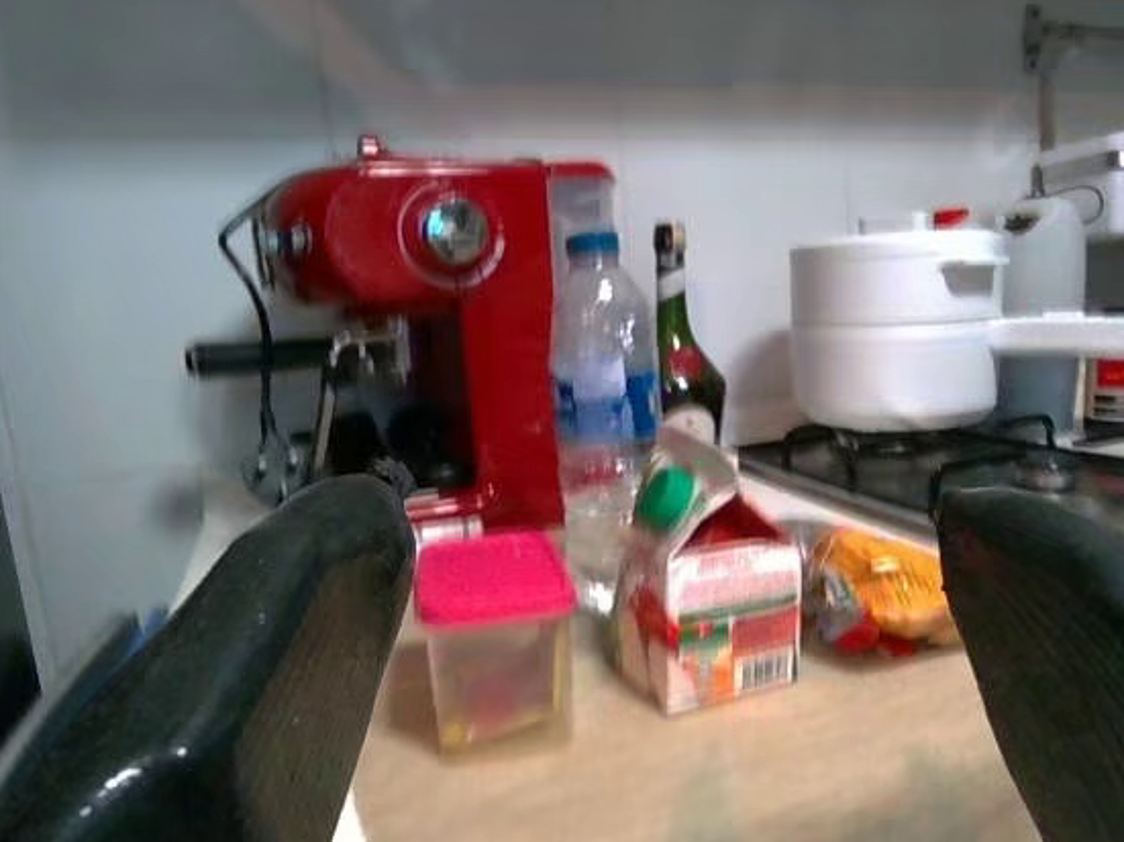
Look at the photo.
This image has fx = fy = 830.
Starting from the centre of the picture, which direction leads toward the orange bag near [878, 588], right or left?
(A) left (B) right
Answer:
(B)
Where should a text box go to avoid covering the orange bag near [878, 588], left or right?
(A) left (B) right
Answer:
(A)
